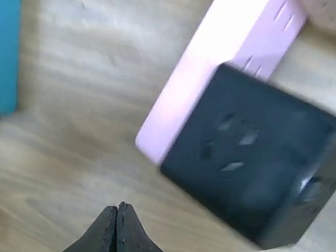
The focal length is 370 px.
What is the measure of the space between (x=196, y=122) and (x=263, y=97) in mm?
31

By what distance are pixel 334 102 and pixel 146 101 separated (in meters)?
0.106

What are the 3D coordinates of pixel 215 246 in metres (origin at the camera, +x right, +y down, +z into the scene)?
(0.030, 0.075, 0.228)

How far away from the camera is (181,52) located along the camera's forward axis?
224 mm

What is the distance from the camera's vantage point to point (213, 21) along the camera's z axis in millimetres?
182

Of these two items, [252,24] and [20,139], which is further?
[20,139]

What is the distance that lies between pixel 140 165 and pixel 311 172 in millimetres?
108

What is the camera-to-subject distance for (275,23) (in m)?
0.185

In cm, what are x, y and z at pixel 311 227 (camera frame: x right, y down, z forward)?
(8.4, 6.0, 22.1)

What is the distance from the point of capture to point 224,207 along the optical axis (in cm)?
16.1

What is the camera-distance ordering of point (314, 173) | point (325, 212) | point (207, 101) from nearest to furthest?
point (314, 173) < point (207, 101) < point (325, 212)

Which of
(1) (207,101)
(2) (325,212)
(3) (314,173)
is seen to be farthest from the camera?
(2) (325,212)

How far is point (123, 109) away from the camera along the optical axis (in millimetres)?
230

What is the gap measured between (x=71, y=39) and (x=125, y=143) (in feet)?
0.237

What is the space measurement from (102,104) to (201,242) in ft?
0.348

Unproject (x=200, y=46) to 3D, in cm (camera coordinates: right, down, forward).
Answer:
(1.5, -3.7, 18.4)

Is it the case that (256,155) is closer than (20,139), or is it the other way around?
(256,155)

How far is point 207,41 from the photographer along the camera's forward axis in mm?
182

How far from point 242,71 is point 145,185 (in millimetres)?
99

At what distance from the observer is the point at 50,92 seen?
0.235 m

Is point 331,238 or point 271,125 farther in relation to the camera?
point 331,238

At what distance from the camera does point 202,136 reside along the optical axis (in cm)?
17.0

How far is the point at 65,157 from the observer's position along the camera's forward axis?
23.6 centimetres
